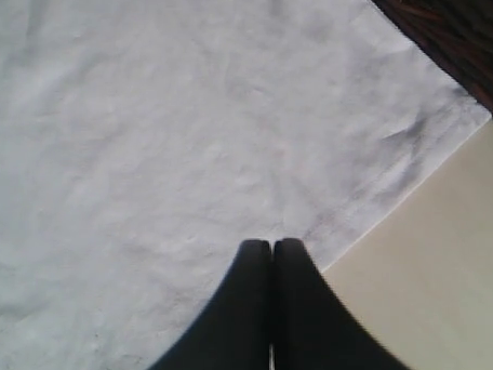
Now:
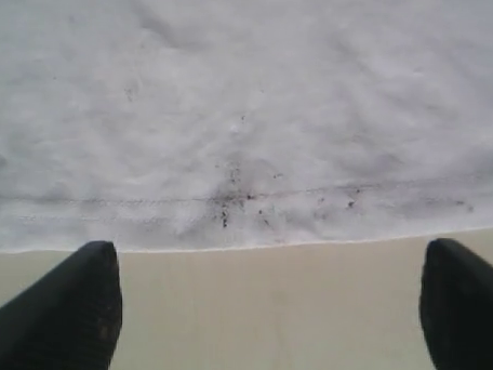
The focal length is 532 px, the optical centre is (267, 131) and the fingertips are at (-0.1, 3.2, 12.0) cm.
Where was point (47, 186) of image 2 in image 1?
out of view
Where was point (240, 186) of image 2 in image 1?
out of view
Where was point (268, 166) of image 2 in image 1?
[130, 357]
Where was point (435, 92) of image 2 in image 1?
[209, 243]
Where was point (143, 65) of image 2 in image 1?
[8, 342]
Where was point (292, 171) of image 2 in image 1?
[147, 351]
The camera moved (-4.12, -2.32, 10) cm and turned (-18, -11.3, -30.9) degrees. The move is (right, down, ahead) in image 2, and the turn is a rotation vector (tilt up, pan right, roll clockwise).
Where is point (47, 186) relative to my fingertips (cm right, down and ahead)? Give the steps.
Match in image 1: out of view, so can't triangulate
Depth ≈ 21.1 cm
Right of the camera = (x - centre x) * depth / focal length = (47 - 267) * 21.1 / 532 = -8.7 cm
Down from the camera = (y - centre y) * depth / focal length = (186 - 131) * 21.1 / 532 = 2.2 cm
From the fingertips = (right, down, depth) - fingertips = (-8.7, 2.2, 21.1) - (-0.1, 3.2, 12.0) = (-8.6, -1.0, 9.1) cm
Between the fingers? no
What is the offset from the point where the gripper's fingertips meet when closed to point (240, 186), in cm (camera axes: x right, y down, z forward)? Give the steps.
Match in image 1: out of view, so can't triangulate
Depth ≈ 20.4 cm
Right of the camera = (x - centre x) * depth / focal length = (240 - 267) * 20.4 / 532 = -1.0 cm
Down from the camera = (y - centre y) * depth / focal length = (186 - 131) * 20.4 / 532 = 2.1 cm
From the fingertips = (right, down, depth) - fingertips = (-1.0, 2.1, 20.4) - (-0.1, 3.2, 12.0) = (-0.9, -1.1, 8.4) cm
Between the fingers? no
